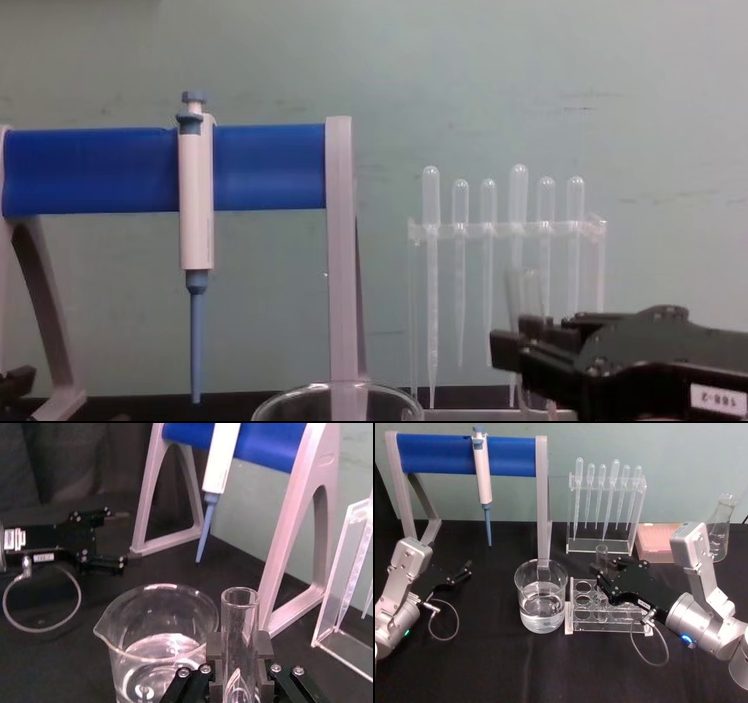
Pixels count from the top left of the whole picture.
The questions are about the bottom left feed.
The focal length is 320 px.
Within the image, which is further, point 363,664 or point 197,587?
point 197,587

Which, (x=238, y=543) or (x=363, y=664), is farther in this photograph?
(x=238, y=543)

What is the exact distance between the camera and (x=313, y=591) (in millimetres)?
474

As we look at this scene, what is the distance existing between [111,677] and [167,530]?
0.376 metres

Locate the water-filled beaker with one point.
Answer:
(154, 649)

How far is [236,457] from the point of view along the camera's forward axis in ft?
1.279

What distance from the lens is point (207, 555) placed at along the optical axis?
598 mm

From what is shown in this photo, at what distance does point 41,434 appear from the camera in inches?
27.80

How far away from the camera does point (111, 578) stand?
524 mm

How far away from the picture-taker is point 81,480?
0.809m

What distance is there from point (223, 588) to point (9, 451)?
1.754ft

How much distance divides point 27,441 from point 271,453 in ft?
1.875

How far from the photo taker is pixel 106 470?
2.716 feet

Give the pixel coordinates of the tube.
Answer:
(240, 614)

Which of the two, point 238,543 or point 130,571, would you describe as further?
point 238,543

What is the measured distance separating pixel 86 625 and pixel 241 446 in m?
0.305

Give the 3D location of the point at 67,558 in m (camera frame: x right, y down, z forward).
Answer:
(-0.142, -0.006, 0.393)

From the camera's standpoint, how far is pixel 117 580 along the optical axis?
20.50 inches

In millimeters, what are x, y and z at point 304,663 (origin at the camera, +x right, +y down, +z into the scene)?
(141, 120, 378)
